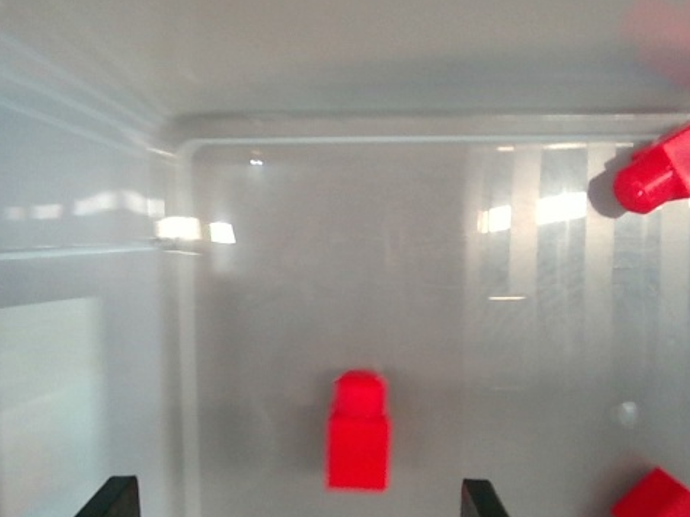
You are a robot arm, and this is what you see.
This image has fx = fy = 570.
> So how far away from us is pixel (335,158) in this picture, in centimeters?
roughly 31.2 cm
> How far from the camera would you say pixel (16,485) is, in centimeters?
roughly 20.7 cm
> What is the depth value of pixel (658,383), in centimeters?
roughly 31.1 cm
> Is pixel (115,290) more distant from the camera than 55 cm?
nope
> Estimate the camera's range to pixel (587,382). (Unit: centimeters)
roughly 31.2 cm
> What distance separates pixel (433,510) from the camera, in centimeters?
roughly 31.4 cm
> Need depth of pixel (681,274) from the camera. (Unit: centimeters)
roughly 31.0 cm
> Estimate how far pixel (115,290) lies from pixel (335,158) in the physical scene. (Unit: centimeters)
roughly 13.6 cm
